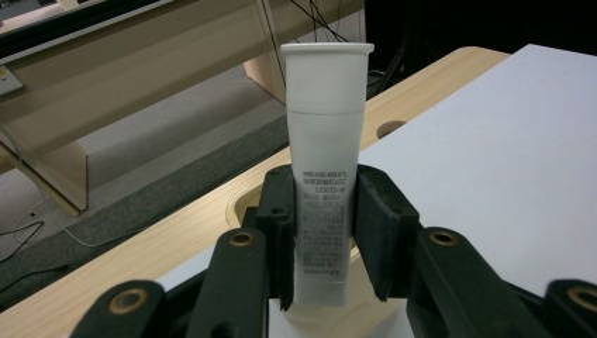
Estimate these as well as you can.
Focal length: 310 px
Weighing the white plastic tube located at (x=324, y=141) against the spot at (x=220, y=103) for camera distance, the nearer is the white plastic tube located at (x=324, y=141).
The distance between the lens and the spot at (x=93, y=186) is one hundred sixty-eight centimetres.
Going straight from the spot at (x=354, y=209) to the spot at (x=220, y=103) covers two hundred six centimetres.
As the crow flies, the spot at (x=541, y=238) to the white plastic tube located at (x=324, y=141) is twenty-five centimetres.
